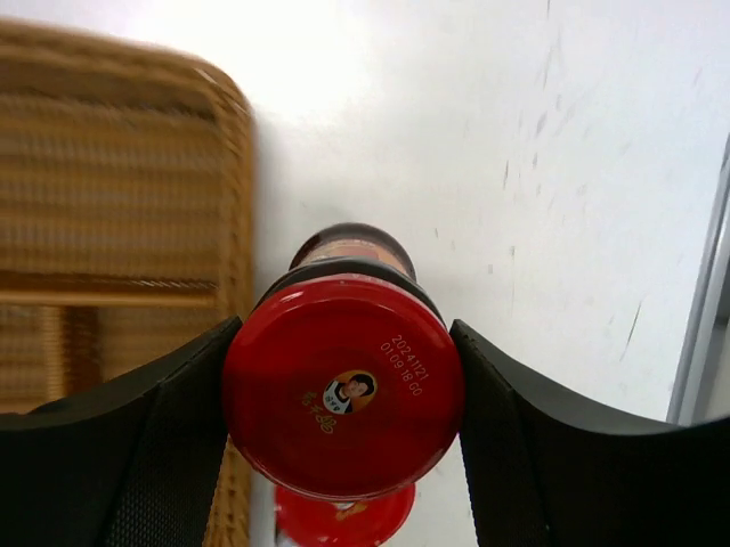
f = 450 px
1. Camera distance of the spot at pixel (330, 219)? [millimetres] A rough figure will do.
Its depth is about 308 mm.
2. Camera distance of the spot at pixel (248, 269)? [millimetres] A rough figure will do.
Its depth is about 247 mm.
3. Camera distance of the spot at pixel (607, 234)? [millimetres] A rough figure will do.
Its depth is about 349 mm.
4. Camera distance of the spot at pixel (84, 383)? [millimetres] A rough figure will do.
Its depth is about 274 mm.
